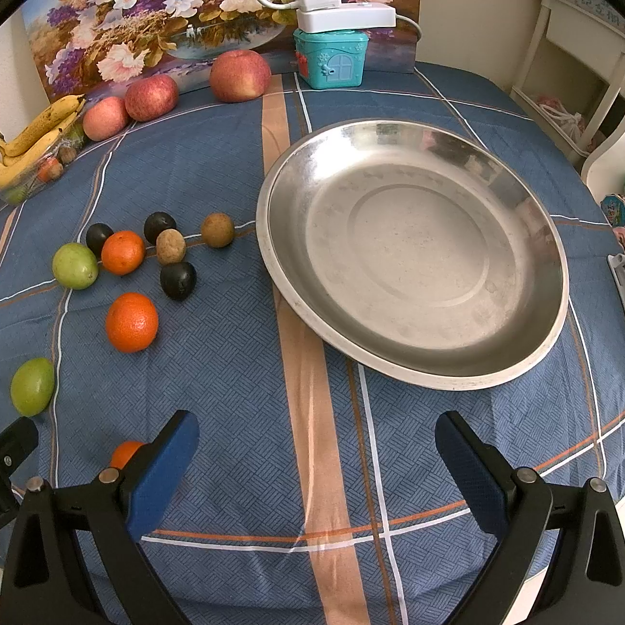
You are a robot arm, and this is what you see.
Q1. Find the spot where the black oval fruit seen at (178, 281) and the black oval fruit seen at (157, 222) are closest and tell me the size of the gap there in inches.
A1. 1.4

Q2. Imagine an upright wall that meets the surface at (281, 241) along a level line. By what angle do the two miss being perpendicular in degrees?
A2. 58

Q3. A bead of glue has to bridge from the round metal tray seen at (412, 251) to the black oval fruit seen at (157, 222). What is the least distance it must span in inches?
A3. 2.9

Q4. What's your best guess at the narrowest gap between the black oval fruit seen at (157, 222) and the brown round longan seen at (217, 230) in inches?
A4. 1.2

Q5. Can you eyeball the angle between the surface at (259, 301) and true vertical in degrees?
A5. 90

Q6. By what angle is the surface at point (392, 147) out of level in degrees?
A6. 51

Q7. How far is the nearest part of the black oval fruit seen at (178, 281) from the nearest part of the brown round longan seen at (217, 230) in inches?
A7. 0.8

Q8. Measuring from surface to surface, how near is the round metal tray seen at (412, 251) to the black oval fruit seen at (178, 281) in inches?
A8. 1.9

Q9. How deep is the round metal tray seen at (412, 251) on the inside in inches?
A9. 1.2

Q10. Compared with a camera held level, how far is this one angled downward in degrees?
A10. 68

